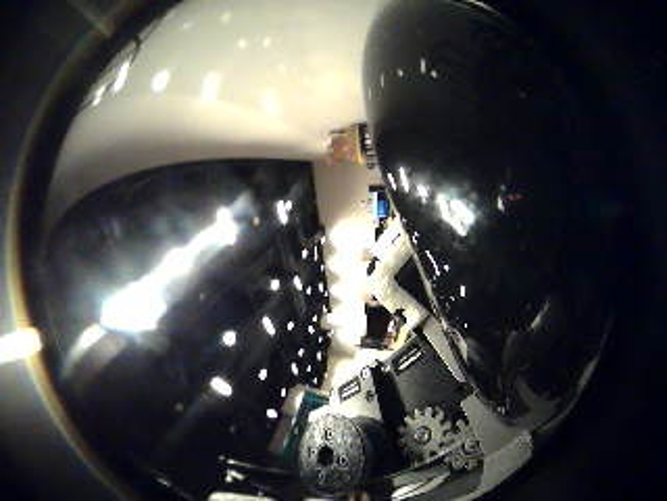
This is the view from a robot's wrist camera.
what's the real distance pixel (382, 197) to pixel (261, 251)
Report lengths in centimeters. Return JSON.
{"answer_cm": 363.9}
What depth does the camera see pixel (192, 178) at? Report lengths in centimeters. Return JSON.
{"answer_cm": 209.7}
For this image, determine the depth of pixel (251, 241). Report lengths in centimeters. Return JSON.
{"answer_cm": 341.6}
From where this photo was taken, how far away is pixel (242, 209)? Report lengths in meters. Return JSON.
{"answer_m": 3.173}
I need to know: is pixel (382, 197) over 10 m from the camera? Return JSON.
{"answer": false}
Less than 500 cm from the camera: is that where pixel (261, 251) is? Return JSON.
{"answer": true}
